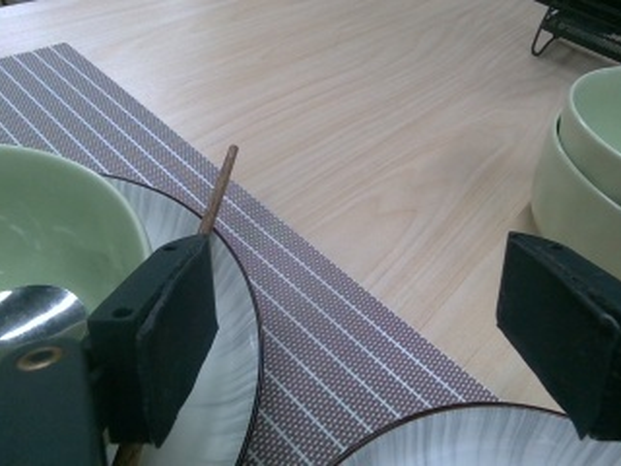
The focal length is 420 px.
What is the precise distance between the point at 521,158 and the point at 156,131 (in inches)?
9.94

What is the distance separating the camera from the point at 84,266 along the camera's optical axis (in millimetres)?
162

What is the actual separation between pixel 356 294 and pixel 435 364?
49 millimetres

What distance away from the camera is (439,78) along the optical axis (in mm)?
360

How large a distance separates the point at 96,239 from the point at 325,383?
106 millimetres

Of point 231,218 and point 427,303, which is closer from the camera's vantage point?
point 427,303

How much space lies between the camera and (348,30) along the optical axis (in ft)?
1.30

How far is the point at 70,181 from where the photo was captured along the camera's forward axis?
14.1cm

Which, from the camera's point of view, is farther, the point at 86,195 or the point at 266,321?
the point at 266,321

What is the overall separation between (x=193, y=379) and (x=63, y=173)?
0.09m

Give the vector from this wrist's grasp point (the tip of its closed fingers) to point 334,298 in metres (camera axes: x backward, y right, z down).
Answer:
(-0.092, 0.000, 0.024)

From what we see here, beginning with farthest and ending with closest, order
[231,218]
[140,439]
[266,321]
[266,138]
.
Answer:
[266,138]
[231,218]
[266,321]
[140,439]

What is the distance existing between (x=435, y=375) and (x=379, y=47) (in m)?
0.30

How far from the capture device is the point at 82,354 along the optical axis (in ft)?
0.21

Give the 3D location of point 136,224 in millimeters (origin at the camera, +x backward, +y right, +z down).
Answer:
(-126, -52, -3)

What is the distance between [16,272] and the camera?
0.16m

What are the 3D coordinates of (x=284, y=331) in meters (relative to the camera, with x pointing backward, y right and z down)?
(-0.191, -0.012, 0.044)

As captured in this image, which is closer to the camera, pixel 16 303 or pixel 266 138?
pixel 16 303

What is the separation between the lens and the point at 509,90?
0.36 meters

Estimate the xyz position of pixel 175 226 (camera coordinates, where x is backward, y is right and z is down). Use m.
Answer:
(-0.188, -0.060, -0.003)

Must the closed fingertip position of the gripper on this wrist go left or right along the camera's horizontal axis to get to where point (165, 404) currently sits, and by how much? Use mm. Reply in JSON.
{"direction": "left", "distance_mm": 36}

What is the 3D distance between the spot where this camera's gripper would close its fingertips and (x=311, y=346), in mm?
86

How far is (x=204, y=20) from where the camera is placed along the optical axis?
37.5cm

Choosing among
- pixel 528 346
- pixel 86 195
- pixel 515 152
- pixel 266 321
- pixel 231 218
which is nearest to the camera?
pixel 528 346

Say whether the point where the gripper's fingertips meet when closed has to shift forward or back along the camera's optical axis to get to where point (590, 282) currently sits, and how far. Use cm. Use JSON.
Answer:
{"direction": "back", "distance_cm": 3.9}

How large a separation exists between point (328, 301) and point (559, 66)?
14.56 inches

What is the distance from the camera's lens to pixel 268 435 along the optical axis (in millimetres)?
162
